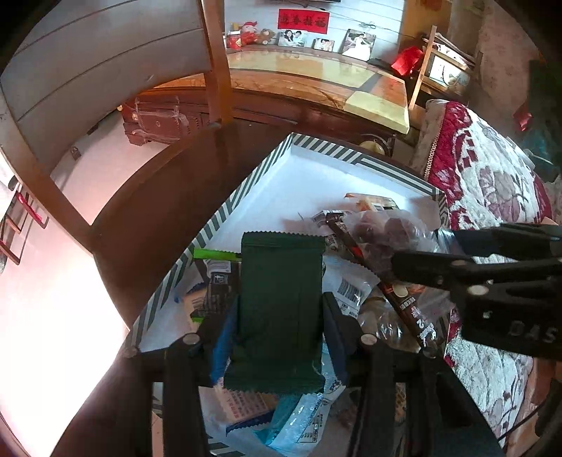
(1) Please report the distance between the lens and the green packet at [281, 309]. [m] Format: JSON
Solution: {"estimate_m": 0.109}
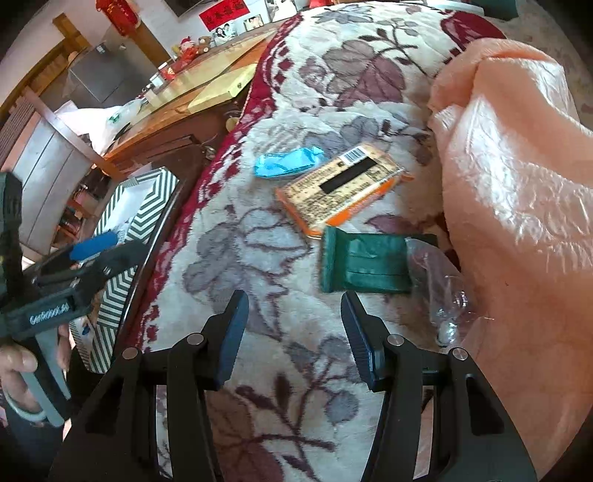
(2) Please report the distance between the lens and the dark green packet at [365, 264]. [m] Format: JSON
Solution: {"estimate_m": 0.167}
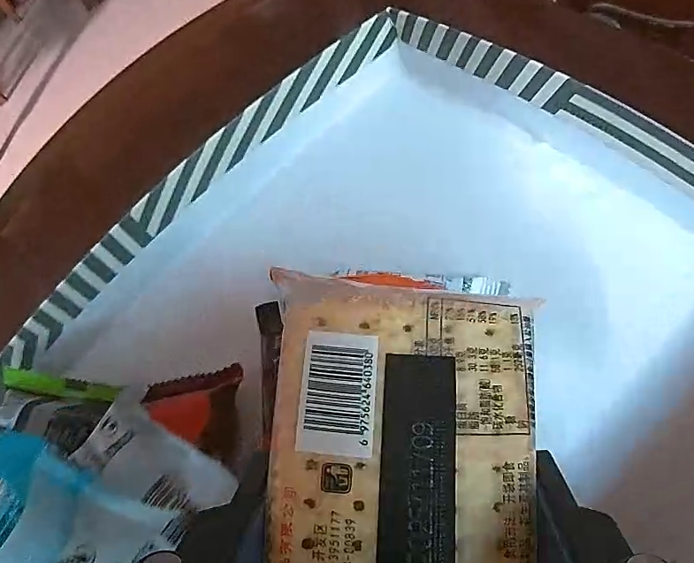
(3) Please report the distance between the lens and pixel [674, 197]. [m] Format: JSON
Solution: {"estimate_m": 0.157}
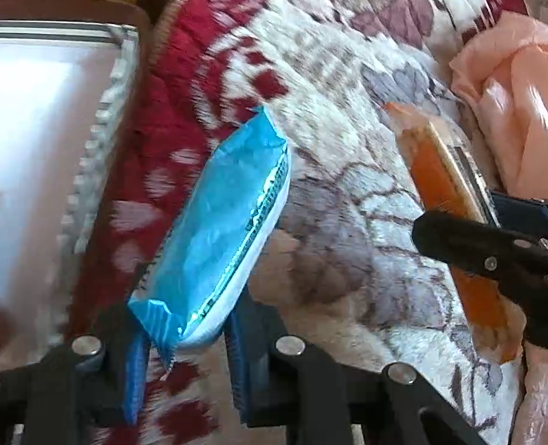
(4) Please report the distance between the lens and the striped-rim box at [95, 149]. [m] Format: JSON
Solution: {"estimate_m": 0.157}
